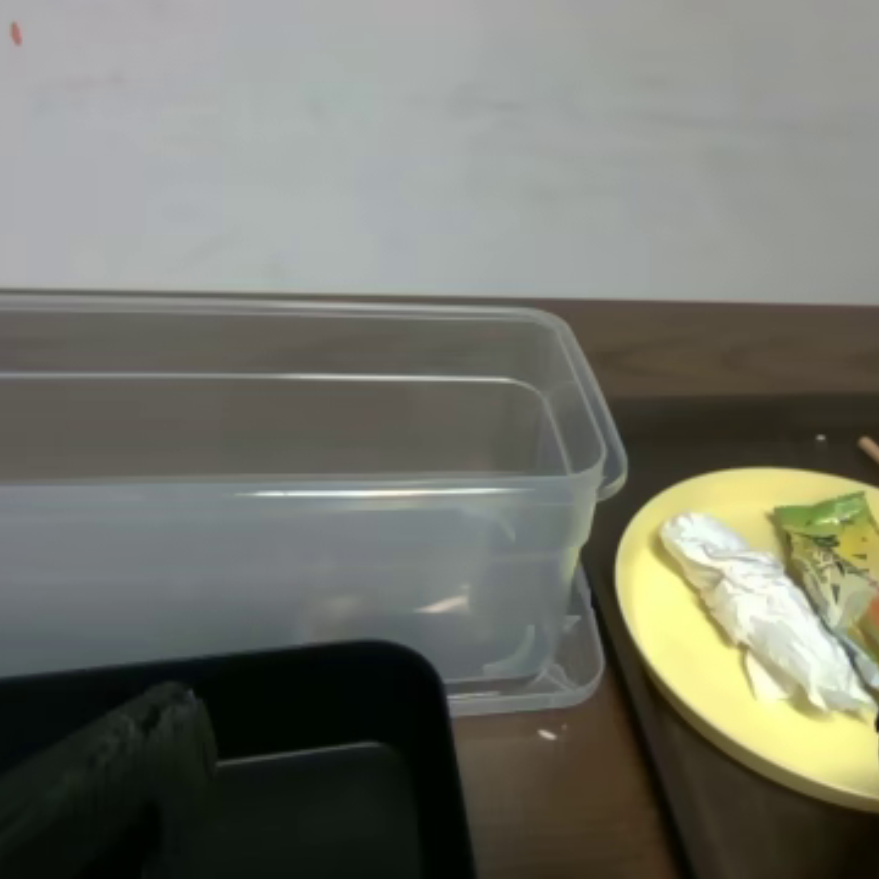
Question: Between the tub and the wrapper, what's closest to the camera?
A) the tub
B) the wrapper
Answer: A)

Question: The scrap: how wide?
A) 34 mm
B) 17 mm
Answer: A)

